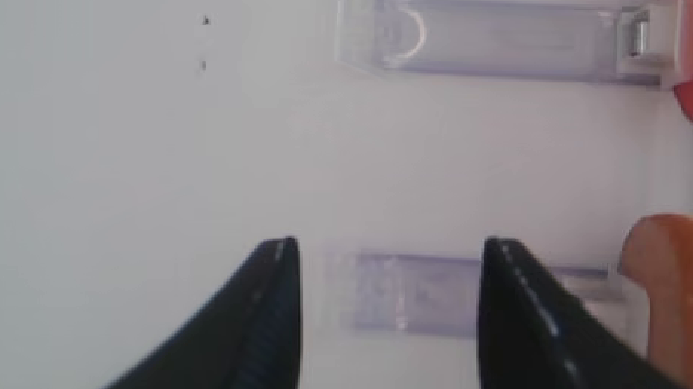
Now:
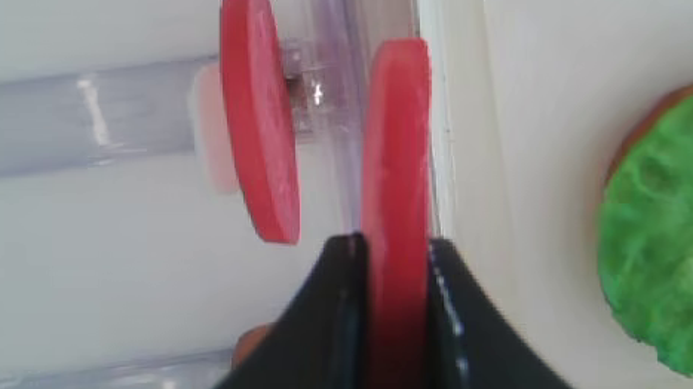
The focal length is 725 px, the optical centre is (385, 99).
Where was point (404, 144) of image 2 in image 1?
moved
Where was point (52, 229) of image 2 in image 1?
[465, 126]
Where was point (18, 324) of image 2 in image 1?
[414, 201]
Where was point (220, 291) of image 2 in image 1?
[586, 212]
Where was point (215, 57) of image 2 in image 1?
[632, 12]
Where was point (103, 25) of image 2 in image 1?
out of view
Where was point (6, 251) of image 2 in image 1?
[424, 136]
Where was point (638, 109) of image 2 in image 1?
out of view
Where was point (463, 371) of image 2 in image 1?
on the gripper
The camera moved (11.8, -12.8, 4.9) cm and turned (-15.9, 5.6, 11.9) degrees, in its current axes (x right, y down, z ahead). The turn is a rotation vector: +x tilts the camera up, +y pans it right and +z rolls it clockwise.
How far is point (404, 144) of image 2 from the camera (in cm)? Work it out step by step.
Match in image 1: it moved, so can't triangulate
Estimated depth ≈ 9.7 cm
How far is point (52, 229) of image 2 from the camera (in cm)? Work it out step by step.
Match in image 1: (465, 126)
Lens distortion: small
Corrected for the turn = (465, 126) rotated by (15.9, -5.6, -11.9) degrees = (378, -87)
Parallax in x = 378 − 52 = 326 px
Pixels from centre = 378 − 385 = -7 px
Depth = (focal length × move right − pixels from centre × move ahead) / parallax = (725 × 11.8 − (-7) × 4.9) / 326 = (8555 − (-34.3)) / 326 = 8589.3 / 326 = 26.3 cm
